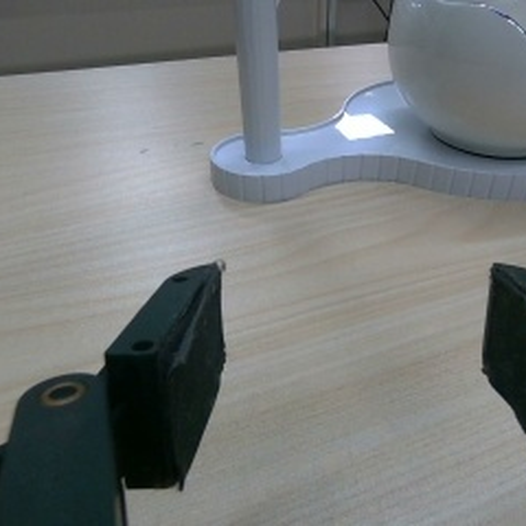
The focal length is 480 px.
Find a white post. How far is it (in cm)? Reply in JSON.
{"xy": [264, 126], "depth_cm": 24.3}
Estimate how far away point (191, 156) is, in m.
0.289
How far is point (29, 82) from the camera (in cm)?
39.6
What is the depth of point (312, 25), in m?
1.612
